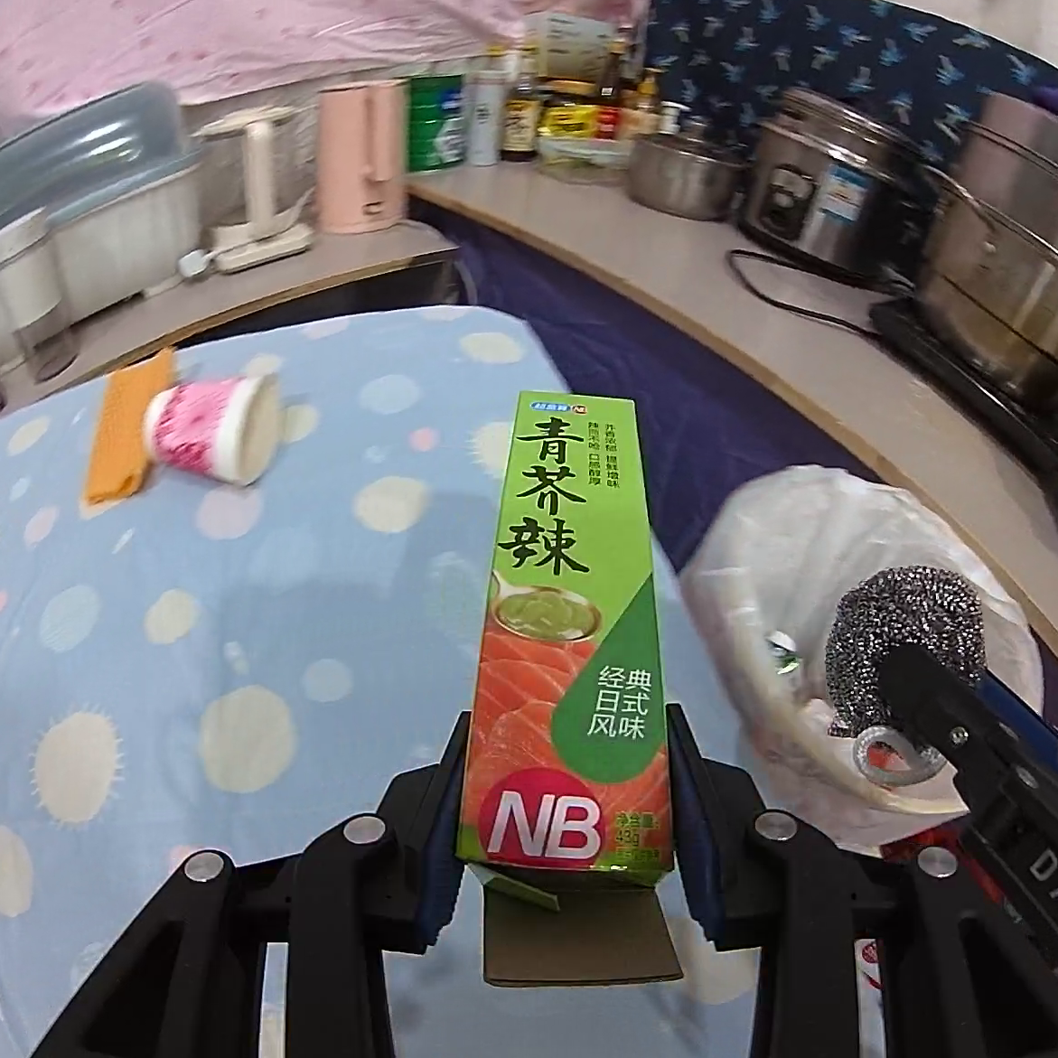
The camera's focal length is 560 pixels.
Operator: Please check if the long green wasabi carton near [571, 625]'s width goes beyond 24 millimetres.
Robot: Yes
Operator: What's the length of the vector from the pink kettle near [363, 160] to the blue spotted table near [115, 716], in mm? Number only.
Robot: 749
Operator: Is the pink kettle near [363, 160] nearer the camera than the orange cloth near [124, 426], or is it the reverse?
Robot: orange cloth
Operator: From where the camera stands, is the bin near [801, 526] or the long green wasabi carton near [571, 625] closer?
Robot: long green wasabi carton
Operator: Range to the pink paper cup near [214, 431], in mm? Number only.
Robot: 279
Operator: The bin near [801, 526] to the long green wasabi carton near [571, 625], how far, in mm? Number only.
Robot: 325
